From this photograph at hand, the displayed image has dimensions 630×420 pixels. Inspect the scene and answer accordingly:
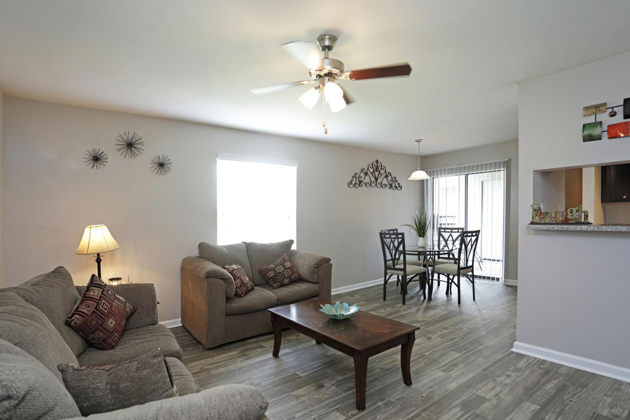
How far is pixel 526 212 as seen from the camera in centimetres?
310

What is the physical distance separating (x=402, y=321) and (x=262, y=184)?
269 cm

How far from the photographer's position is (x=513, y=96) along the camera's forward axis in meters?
3.46

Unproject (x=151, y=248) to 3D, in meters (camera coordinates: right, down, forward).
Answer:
(-1.94, 0.46, 3.96)

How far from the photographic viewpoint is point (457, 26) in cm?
215

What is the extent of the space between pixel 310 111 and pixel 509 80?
6.57 feet

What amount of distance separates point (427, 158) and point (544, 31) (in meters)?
5.12

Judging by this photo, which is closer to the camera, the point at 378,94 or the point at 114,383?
the point at 114,383

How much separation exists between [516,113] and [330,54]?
112 inches

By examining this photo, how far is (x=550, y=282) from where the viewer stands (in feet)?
9.70

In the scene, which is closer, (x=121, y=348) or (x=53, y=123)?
(x=121, y=348)

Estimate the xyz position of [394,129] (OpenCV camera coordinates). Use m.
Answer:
(1.13, -1.16, 4.77)

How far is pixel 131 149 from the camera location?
3.86 meters

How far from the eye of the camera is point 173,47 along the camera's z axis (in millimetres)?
2361

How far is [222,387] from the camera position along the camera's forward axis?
1092mm

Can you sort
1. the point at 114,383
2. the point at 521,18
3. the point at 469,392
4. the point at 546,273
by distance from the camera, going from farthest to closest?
the point at 546,273, the point at 469,392, the point at 521,18, the point at 114,383

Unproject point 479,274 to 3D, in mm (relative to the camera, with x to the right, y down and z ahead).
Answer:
(3139, 1236, 6348)

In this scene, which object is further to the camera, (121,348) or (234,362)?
(234,362)

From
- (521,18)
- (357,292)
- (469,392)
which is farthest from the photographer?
(357,292)

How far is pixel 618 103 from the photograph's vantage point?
8.47ft

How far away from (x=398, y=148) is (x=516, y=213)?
2.33 meters

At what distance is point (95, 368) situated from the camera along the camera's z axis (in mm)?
1215

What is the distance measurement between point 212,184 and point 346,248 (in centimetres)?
260
